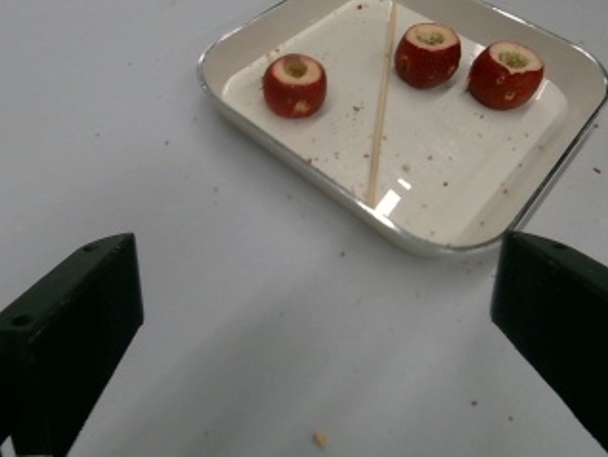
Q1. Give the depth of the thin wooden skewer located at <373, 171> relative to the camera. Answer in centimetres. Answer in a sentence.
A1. Along the camera's viewing axis, the thin wooden skewer located at <373, 171> is 17.7 cm out.

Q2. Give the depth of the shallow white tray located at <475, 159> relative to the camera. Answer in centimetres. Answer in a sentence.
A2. Along the camera's viewing axis, the shallow white tray located at <475, 159> is 18.2 cm out.

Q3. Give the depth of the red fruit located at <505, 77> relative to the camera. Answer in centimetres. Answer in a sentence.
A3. Along the camera's viewing axis, the red fruit located at <505, 77> is 18.4 cm out.

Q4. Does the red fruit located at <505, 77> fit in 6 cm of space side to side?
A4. Yes.

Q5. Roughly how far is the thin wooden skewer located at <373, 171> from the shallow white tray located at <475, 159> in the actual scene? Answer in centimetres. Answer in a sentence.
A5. A straight line from the thin wooden skewer located at <373, 171> to the shallow white tray located at <475, 159> would be 4.7 cm long.

